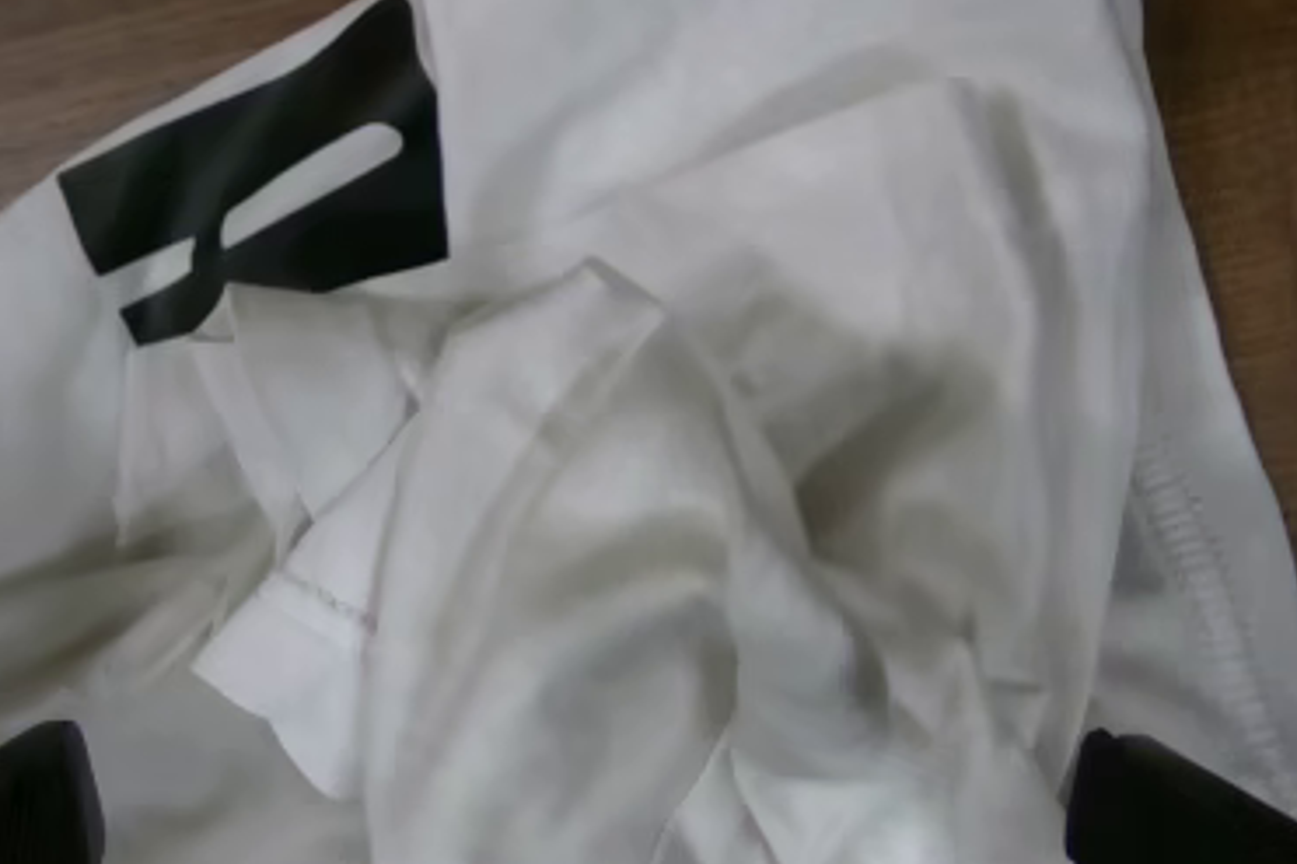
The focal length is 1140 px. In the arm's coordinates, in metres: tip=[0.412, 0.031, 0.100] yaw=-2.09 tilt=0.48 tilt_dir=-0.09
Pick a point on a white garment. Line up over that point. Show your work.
White garment: pixel (676, 526)
Where the gripper would land: (695, 639)
Gap right in the picture ~ -0.003 m
Gap up in the picture ~ 0.015 m
Picture right, in the arm's axes = (cos(yaw), sin(yaw)) = (cos(-2.09), sin(-2.09)) = (-0.496, -0.868)
Picture up, in the arm's axes = (-sin(yaw), cos(yaw)) = (0.868, -0.496)
Move = gap right * picture right + gap up * picture up = -0.003 * (-0.496, -0.868) + 0.015 * (0.868, -0.496) = (0.015, -0.005) m
Target = tip + move = (0.412, 0.031) + (0.015, -0.005) = (0.427, 0.026) m
Distance to move = sqrt(0.015**2 + (-0.005)**2) = 0.016 m
Lined up already (within 0.02 m)? 0.016 < 0.02, so yes
